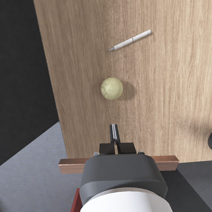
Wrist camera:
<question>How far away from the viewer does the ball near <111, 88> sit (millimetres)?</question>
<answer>224 mm</answer>
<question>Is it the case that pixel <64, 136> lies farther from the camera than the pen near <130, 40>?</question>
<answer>yep</answer>
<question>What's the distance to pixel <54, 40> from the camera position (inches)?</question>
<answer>10.0 in</answer>
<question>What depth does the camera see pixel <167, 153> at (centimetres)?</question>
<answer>32.5 cm</answer>
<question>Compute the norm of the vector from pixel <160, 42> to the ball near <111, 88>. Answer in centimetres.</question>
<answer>18.3 cm</answer>
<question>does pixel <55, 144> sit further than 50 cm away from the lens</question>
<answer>yep</answer>
